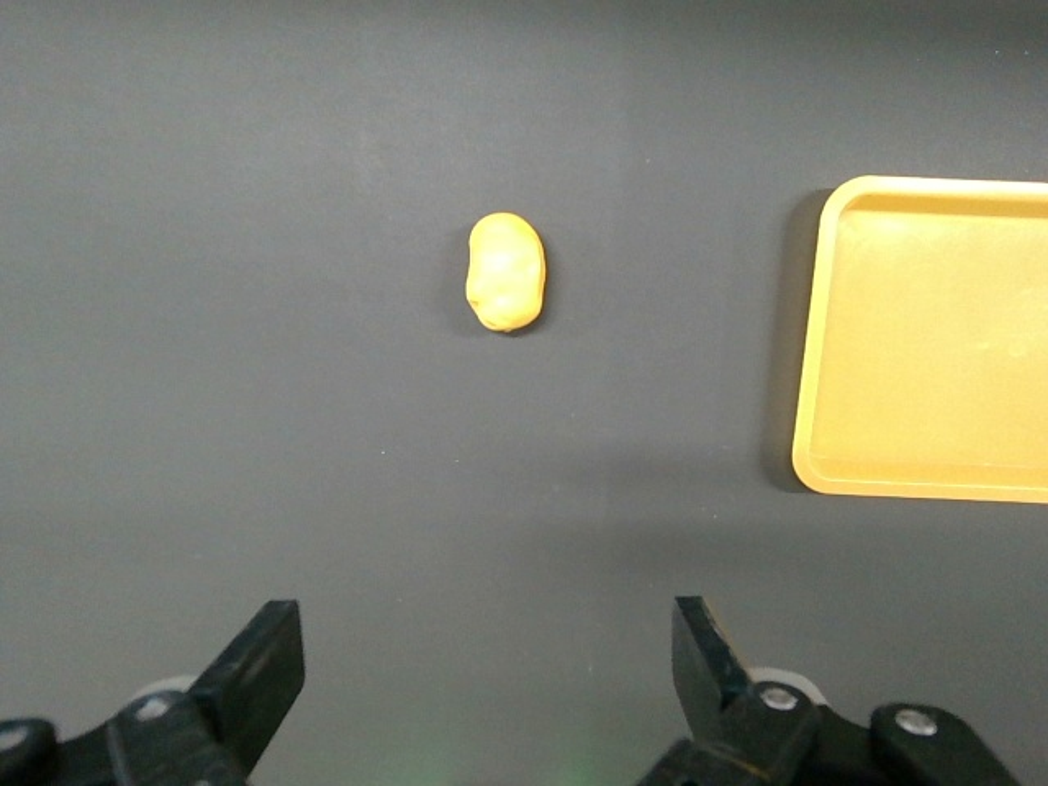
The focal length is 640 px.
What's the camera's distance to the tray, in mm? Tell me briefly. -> Looks like 530 millimeters.
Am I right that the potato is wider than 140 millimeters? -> No.
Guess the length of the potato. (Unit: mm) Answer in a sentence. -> My estimate is 95 millimeters.
